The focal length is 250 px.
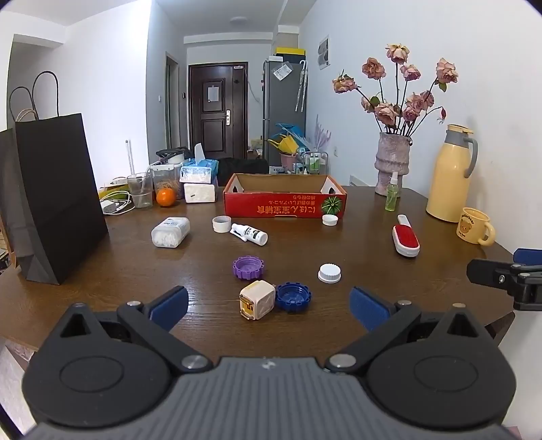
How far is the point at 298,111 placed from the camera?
10.169 ft

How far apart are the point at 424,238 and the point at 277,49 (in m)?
3.339

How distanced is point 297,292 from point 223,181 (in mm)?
1814

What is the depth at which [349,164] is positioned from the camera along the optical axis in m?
1.872

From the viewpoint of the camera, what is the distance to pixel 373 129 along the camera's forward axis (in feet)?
4.769

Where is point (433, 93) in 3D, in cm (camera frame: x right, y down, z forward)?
(71.2, -57.6, 82.2)

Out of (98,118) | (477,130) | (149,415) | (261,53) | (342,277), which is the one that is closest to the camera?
(149,415)

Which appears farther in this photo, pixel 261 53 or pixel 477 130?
pixel 261 53

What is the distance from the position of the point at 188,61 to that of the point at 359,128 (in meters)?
4.051

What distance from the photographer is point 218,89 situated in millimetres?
4322

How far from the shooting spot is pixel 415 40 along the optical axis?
817 millimetres

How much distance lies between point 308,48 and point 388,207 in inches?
114.72

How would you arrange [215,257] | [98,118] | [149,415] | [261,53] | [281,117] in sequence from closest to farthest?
1. [149,415]
2. [215,257]
3. [98,118]
4. [281,117]
5. [261,53]

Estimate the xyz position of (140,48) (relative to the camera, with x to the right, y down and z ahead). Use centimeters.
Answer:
(-149.0, -204.4, 210.8)

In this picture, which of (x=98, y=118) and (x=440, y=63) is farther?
(x=98, y=118)

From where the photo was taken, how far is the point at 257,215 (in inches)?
26.38

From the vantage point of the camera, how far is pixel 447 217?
0.666 meters

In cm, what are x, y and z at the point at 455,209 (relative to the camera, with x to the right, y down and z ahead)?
(59.0, -5.1, 64.6)

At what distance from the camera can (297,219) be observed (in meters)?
0.663

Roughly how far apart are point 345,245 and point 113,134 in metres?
3.038

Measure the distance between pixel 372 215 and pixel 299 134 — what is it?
2356mm

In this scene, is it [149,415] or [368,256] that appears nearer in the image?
[149,415]

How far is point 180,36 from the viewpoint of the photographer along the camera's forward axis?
337.8cm
